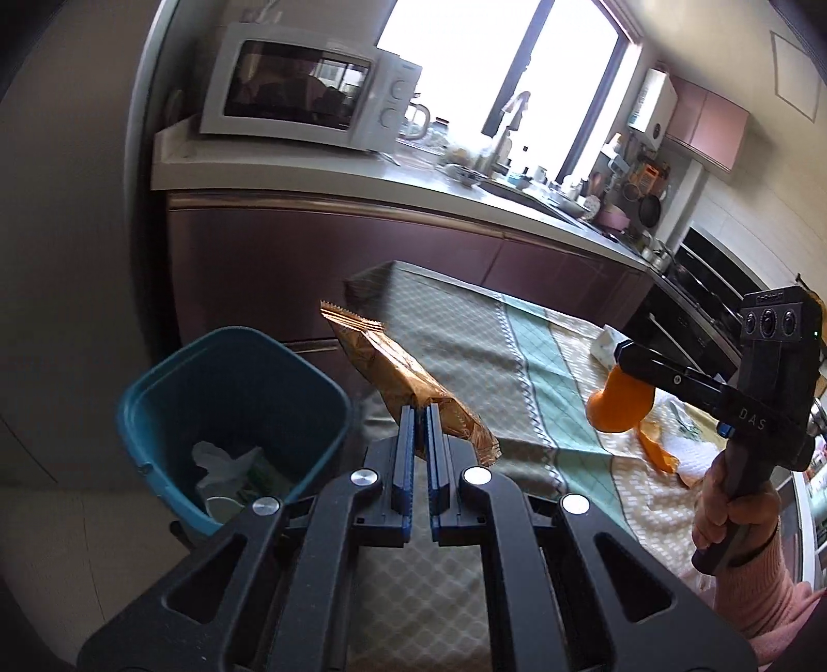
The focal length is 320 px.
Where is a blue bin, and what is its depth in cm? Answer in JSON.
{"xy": [233, 391], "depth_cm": 32.8}
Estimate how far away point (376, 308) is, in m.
0.366
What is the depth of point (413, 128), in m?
0.876
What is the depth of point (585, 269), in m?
1.060
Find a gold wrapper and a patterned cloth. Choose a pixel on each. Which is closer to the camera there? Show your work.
Gold wrapper: pixel (400, 379), depth ≈ 13.1 cm
Patterned cloth: pixel (518, 360), depth ≈ 35.1 cm
Compare the depths: 13.1 < 35.1
Closer: gold wrapper
